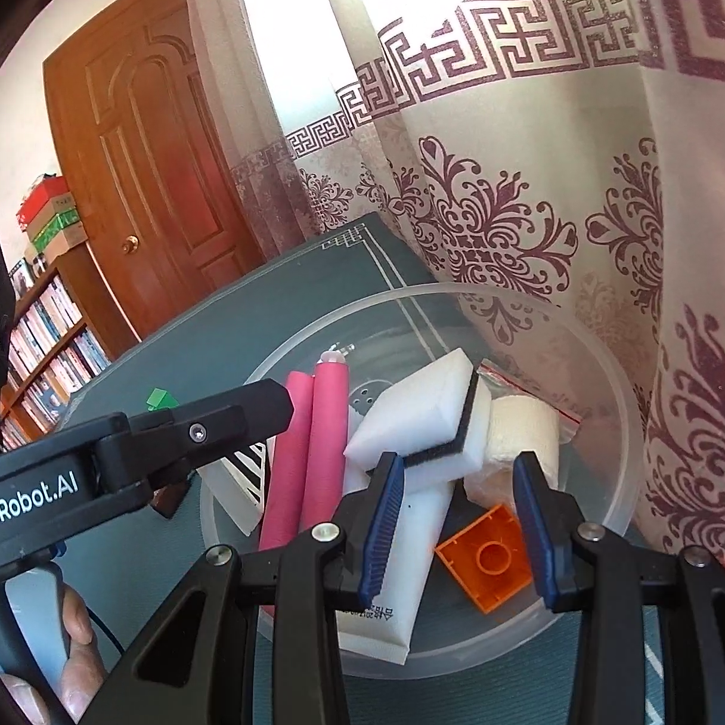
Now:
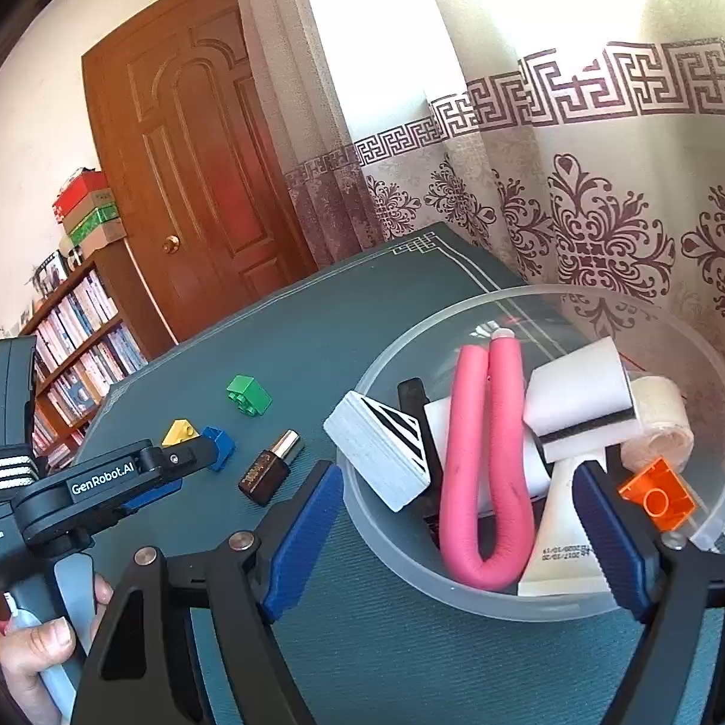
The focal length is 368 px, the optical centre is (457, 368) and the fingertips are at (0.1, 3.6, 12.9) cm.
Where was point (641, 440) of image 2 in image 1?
[478, 477]
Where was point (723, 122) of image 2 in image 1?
[623, 73]
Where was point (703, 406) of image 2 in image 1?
[605, 424]
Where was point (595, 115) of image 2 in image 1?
[451, 86]
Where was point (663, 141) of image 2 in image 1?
[548, 106]
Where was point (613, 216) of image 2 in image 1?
[487, 203]
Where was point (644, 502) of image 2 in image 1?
[476, 558]
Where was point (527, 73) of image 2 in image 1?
[383, 51]
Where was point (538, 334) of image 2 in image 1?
[431, 338]
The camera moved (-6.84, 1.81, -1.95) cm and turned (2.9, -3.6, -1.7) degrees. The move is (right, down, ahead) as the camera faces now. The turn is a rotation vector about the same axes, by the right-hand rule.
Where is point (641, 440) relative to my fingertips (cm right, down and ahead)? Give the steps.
Same point in image 1: (478, 477)
Lens distortion: too large to triangulate
Estimated depth ≈ 14.8 cm
Right of the camera ≈ 8.2 cm
Down from the camera ≈ 3.2 cm
Offset = (right, down, depth) − fingertips = (8.2, 3.2, 14.8) − (0.1, 3.6, 12.9) = (8.1, -0.4, 1.9) cm
Between the fingers? no
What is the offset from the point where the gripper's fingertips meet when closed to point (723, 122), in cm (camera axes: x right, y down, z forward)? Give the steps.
Same point in image 1: (623, 73)
Lens distortion: too large to triangulate
Estimated depth ≈ 13.1 cm
Right of the camera ≈ 15.2 cm
Down from the camera ≈ -14.1 cm
Offset = (right, down, depth) − fingertips = (15.2, -14.1, 13.1) − (0.1, 3.6, 12.9) = (15.1, -17.7, 0.2) cm
Between the fingers? no
